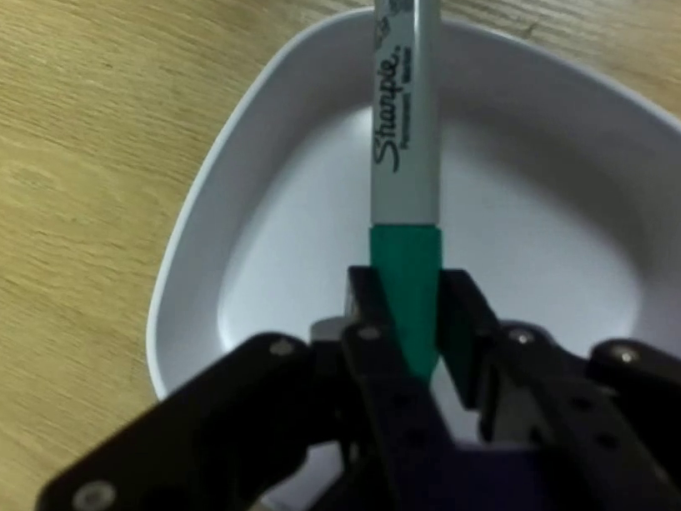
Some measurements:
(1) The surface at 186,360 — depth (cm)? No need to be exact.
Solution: approx. 23 cm
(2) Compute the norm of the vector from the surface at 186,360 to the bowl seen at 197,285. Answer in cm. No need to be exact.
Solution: approx. 3 cm
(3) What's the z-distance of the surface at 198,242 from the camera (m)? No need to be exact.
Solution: approx. 0.23 m
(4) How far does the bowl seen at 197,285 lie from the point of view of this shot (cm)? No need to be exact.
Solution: approx. 24 cm
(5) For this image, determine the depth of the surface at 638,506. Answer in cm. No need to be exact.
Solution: approx. 8 cm
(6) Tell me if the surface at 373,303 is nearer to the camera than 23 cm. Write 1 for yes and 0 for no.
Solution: 1
